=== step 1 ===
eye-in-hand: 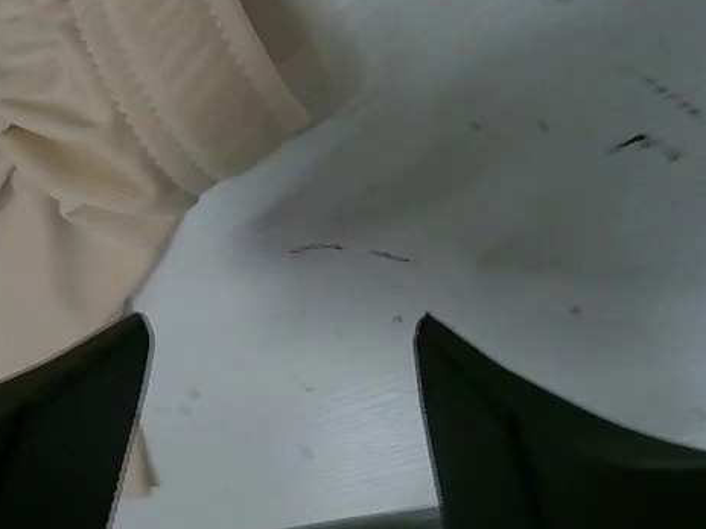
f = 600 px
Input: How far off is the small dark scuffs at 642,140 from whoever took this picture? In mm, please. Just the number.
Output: 136
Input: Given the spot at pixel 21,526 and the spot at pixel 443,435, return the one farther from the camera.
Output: spot at pixel 443,435
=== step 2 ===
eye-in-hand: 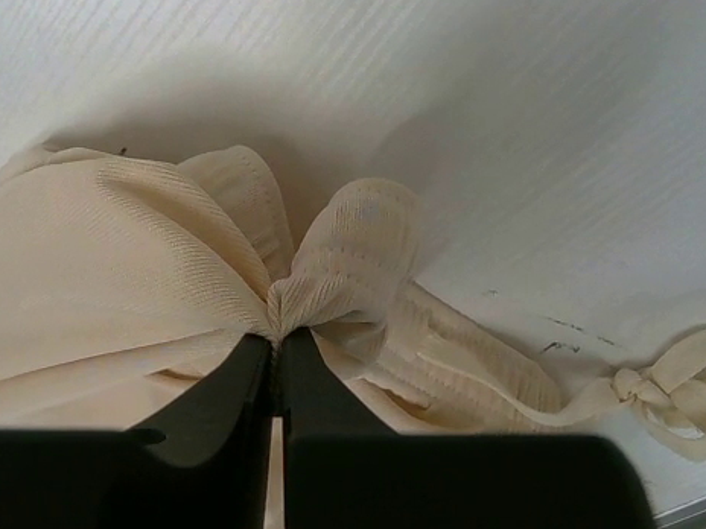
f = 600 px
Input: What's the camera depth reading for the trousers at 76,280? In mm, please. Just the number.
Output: 178
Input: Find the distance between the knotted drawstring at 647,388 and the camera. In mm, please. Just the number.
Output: 240
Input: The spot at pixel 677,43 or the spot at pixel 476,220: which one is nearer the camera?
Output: spot at pixel 677,43
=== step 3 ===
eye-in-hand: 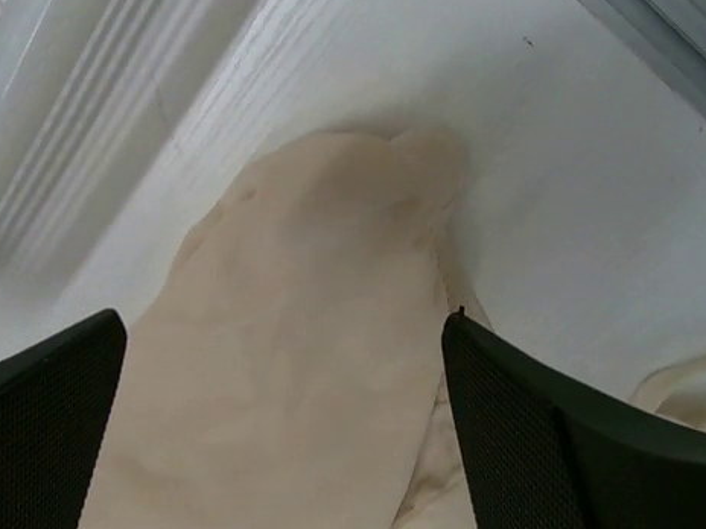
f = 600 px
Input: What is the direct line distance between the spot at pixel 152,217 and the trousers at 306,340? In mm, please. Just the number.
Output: 97
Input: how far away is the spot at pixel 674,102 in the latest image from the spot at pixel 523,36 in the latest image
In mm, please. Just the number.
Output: 65
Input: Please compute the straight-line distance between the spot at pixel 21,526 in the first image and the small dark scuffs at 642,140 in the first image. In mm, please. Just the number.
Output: 140
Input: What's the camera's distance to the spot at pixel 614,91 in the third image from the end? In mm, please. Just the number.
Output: 129
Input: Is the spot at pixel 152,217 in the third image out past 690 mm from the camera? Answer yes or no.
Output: no
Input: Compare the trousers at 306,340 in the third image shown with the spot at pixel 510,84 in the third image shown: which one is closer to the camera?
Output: spot at pixel 510,84 in the third image shown
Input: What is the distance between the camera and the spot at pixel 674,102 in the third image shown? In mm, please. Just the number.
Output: 242
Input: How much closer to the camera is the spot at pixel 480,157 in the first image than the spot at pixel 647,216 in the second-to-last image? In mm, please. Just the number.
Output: 58
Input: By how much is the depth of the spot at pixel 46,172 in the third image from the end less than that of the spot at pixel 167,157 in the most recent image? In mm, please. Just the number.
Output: 108
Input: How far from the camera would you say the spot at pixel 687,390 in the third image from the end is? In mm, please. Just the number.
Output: 189
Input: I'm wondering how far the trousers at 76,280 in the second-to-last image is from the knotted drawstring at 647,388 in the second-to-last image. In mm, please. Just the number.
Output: 213
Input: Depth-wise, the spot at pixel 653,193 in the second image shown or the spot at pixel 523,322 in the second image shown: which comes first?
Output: spot at pixel 653,193 in the second image shown
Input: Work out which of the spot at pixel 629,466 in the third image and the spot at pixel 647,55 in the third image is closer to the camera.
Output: spot at pixel 629,466 in the third image
